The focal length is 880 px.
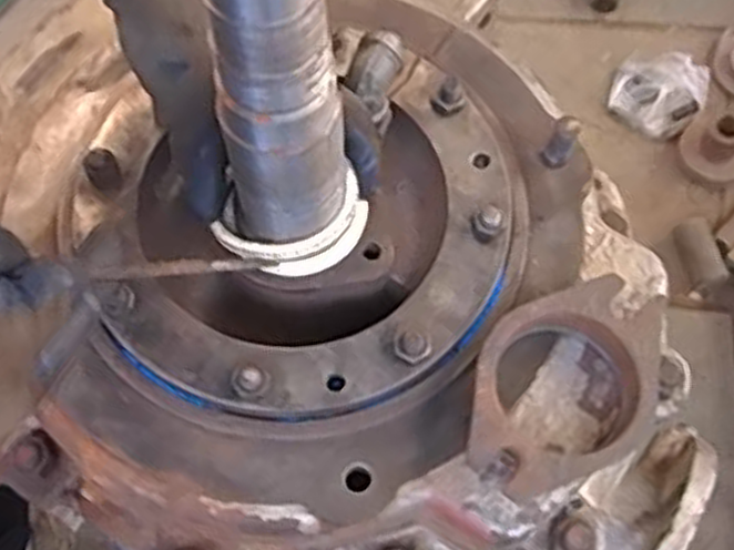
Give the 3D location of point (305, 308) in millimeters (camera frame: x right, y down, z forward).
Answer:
(-36, 20, 511)

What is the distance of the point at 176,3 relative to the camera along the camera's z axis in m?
0.433

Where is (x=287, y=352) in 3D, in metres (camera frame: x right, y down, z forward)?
(-0.042, 0.041, 0.467)

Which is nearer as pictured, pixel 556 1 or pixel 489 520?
pixel 489 520

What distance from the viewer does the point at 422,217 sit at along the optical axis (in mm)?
515

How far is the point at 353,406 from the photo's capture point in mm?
463

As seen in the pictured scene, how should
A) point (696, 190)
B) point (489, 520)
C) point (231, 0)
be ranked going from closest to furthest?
point (231, 0), point (489, 520), point (696, 190)

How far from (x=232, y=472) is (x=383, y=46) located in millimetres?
242

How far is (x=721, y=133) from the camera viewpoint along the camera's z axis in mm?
1300

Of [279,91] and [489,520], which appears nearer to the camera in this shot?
[279,91]

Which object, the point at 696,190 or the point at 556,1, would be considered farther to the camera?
the point at 556,1

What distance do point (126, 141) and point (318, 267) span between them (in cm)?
13.6

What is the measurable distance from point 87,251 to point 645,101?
120.1 cm

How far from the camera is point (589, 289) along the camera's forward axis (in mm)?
465

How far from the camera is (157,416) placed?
467 millimetres

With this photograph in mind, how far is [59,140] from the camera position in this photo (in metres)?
0.530

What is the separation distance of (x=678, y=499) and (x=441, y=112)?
323mm

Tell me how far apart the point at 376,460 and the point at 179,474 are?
0.340ft

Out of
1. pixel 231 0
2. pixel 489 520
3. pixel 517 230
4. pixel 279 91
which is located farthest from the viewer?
pixel 517 230

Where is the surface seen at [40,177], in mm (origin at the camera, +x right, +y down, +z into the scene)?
(-194, -57, 523)

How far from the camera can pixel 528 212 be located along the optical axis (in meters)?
0.514

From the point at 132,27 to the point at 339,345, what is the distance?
192 mm

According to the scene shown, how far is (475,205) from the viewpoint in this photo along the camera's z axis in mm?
498
